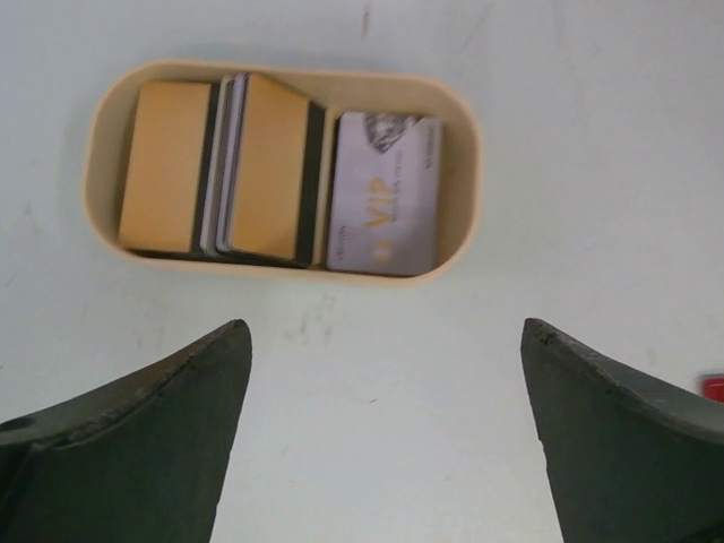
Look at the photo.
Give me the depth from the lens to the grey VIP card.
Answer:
It's 0.254 metres away.
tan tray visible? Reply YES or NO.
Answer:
YES
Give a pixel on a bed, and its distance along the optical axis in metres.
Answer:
I can't spot any bed.
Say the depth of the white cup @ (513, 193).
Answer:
This image doesn't seem to have a white cup in it.
